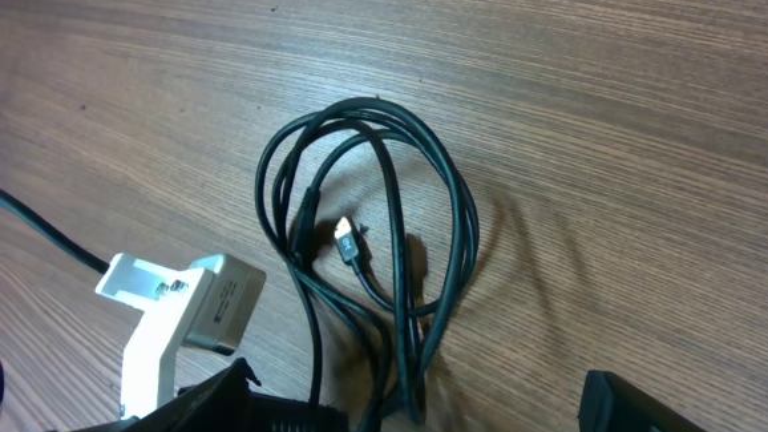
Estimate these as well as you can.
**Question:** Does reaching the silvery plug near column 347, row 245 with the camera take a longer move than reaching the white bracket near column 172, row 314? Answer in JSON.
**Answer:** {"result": "yes"}

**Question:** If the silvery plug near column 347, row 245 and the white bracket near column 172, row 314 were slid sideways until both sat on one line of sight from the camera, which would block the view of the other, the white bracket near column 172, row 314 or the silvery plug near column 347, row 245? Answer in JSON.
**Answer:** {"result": "the white bracket"}

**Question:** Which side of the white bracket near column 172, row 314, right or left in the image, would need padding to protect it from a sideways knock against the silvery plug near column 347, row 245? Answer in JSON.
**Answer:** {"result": "right"}

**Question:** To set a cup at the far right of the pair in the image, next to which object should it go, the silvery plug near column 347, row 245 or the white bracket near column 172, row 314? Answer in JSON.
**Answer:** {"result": "the silvery plug"}

